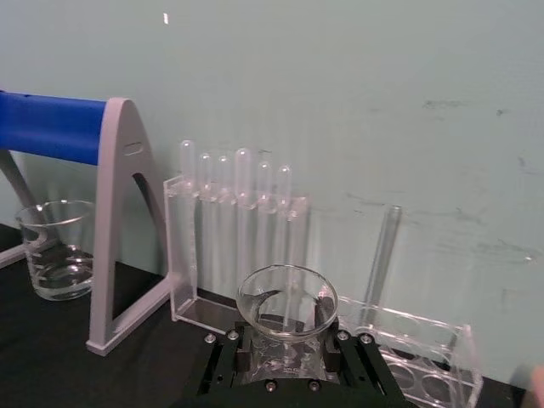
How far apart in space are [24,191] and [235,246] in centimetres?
36.3

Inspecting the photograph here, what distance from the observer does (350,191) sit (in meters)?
0.36

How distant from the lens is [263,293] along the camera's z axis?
166 mm

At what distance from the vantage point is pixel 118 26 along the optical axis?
0.41 metres

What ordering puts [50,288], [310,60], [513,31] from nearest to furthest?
[513,31] < [310,60] < [50,288]

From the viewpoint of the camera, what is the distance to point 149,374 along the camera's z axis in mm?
347

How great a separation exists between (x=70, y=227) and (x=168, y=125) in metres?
0.18

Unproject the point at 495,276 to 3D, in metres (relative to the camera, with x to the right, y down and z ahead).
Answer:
(0.222, 0.072, 0.327)

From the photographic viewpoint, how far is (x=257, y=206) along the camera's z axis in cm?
34.2

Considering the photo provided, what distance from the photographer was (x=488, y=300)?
0.34 metres

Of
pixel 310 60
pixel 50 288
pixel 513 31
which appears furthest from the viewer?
pixel 50 288

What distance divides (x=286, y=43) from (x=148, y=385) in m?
0.37

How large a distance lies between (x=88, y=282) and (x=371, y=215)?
0.39 meters

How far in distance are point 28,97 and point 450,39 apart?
0.45 m

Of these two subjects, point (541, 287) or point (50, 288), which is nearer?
point (541, 287)

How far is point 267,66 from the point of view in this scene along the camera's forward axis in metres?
0.35

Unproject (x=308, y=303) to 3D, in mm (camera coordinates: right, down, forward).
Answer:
(19, 49, 165)

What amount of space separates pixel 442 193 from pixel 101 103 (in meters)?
0.36

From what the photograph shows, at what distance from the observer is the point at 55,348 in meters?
0.37

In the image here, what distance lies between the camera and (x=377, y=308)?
378 millimetres

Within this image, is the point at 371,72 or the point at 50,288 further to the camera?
the point at 50,288

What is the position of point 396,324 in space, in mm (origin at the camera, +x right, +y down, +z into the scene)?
(142, 134, 373)

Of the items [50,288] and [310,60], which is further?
[50,288]
